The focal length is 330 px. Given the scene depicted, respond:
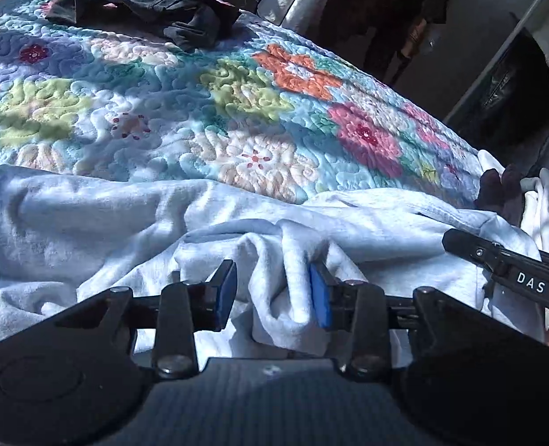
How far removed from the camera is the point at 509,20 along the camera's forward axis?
771 millimetres

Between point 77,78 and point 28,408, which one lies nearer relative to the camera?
point 28,408

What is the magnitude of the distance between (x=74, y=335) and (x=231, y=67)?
1.606ft

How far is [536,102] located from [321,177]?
1.051m

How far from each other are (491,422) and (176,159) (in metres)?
0.342

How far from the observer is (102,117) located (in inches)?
12.40

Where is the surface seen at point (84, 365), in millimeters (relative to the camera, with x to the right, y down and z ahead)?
(-39, 31, 56)

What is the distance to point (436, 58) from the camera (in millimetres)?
931

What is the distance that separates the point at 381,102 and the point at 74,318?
699 millimetres

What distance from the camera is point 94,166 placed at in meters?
0.282

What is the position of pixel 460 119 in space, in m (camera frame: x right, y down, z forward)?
(0.690, -0.366, 1.045)

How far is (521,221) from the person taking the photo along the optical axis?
48.8 cm

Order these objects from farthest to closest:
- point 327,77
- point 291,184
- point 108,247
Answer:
point 327,77 > point 291,184 > point 108,247

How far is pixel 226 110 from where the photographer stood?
0.421 meters

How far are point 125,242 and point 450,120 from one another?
1226 millimetres

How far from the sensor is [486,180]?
0.561m

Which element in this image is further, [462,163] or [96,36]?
[462,163]

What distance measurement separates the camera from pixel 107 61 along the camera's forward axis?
0.372 metres

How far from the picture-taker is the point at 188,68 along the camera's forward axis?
0.423 meters

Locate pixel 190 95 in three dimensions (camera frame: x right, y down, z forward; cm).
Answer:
(-11.1, -16.7, 40.4)

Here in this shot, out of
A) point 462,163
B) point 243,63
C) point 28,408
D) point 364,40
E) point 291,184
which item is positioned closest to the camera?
point 28,408

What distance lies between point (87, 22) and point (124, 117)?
10.55 inches

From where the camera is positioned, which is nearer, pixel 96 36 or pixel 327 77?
pixel 96 36
